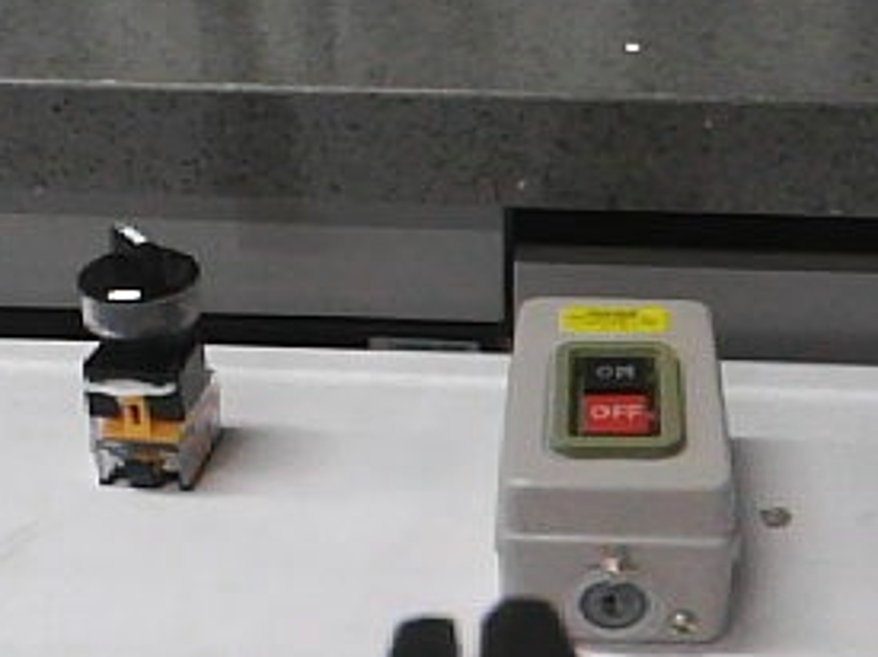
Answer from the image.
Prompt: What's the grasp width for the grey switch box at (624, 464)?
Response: 5.7 cm

